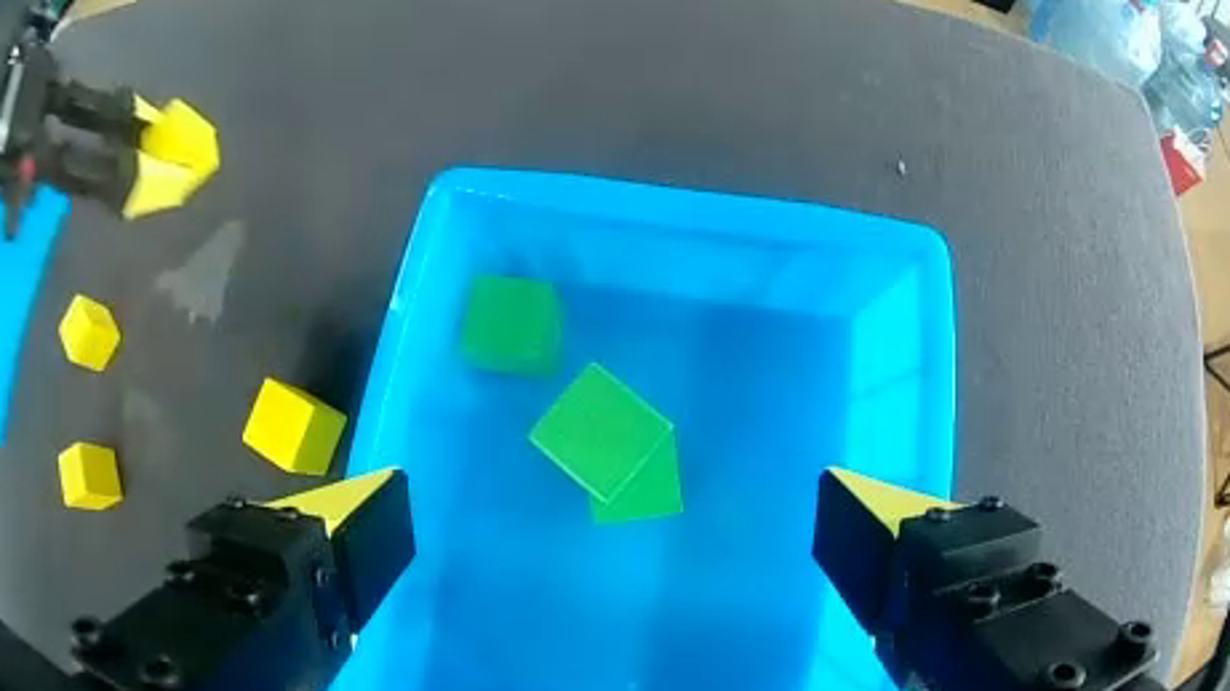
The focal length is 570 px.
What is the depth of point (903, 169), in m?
0.248
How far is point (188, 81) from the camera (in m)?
0.313
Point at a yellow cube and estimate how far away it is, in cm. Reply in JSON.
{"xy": [292, 430], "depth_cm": 18.8}
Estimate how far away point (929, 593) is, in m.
0.063
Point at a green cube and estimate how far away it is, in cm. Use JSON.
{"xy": [513, 324], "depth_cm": 20.7}
